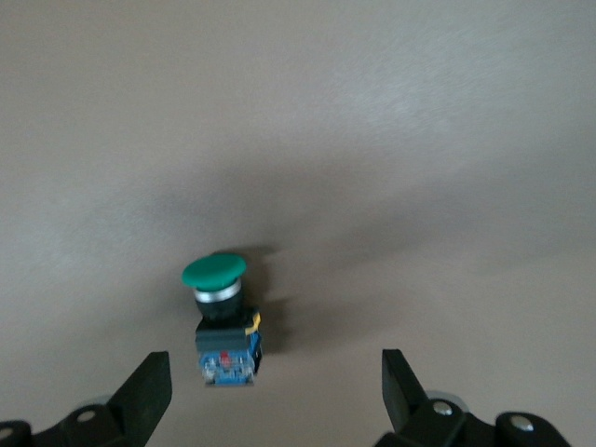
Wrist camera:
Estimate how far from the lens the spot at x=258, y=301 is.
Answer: 24.6 cm
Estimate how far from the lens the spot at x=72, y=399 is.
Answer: 28.2 cm
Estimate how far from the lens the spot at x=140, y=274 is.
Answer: 24.9 cm
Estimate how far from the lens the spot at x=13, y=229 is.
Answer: 25.0 cm
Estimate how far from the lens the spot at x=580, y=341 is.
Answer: 23.0 cm
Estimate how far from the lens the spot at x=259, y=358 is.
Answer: 24.4 cm
